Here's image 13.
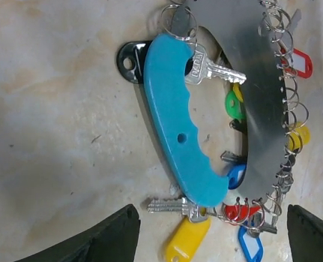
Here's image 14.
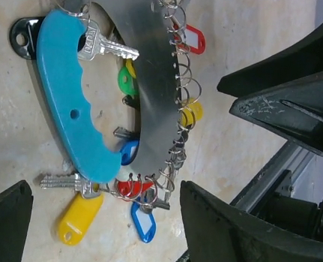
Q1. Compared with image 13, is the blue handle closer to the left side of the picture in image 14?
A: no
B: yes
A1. B: yes

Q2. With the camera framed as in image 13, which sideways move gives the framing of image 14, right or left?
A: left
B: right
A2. B: right

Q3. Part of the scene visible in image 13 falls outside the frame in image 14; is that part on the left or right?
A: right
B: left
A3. B: left

